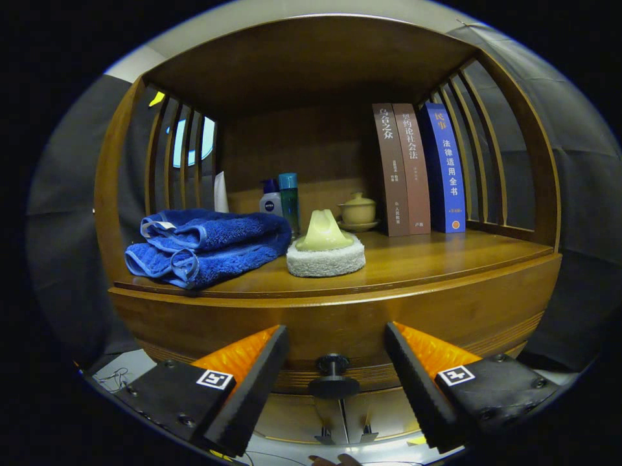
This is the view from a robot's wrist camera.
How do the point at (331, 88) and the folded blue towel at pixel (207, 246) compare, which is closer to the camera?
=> That would be the folded blue towel at pixel (207, 246).
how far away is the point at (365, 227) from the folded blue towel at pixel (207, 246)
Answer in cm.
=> About 28.2 centimeters apart.
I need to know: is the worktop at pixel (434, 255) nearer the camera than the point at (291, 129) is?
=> Yes
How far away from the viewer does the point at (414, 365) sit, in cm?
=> Depth: 7.1 centimeters.
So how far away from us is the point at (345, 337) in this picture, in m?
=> 0.126 meters.
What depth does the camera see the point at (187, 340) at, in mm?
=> I'd estimate 142 millimeters.
